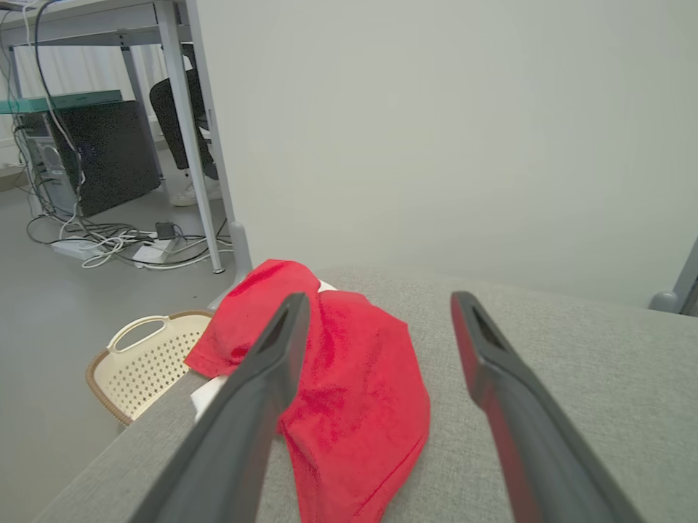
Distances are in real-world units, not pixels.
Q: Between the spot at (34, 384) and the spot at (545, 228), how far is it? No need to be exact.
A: 1.20 meters
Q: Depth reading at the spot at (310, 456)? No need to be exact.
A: 0.19 meters
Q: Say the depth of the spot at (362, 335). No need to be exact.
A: 0.24 meters
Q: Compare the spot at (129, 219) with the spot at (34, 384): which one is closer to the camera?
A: The spot at (34, 384)
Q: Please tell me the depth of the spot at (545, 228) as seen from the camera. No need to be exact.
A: 0.65 meters
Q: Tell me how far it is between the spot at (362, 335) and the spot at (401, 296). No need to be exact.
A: 0.16 meters
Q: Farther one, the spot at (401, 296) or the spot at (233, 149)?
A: The spot at (233, 149)
